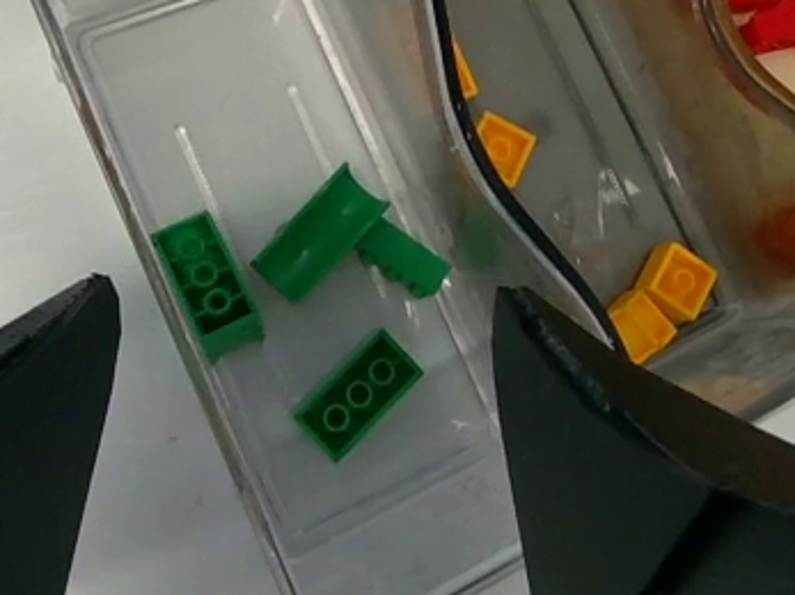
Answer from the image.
To nudge the orange-yellow brick @ 679,280 with the gripper, which way should the gripper head, right or left, from the camera's view? -> right
The arm nudges the orange-yellow brick @ 679,280 directly toward the green lego @ 191,246. In which image direction does the orange-yellow brick @ 679,280 move, right or left? -> left
Left or right: which direction should I push the green lego @ 191,246 to widen its gap from the photo's centre line? -> left
